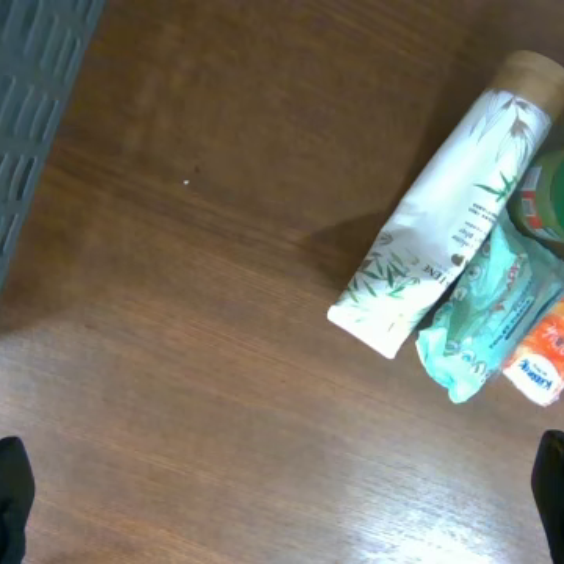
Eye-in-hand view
What size is the blue-green packet near (x=513, y=281) along its longest edge? Report lengths in metres.
0.118 m
In the real world, how wide is the blue-green packet near (x=513, y=281)? Report lengths in metres.
0.057 m
In this picture, how far from the camera is the blue-green packet near (x=513, y=281)? Report lengths in metres.
0.329 m
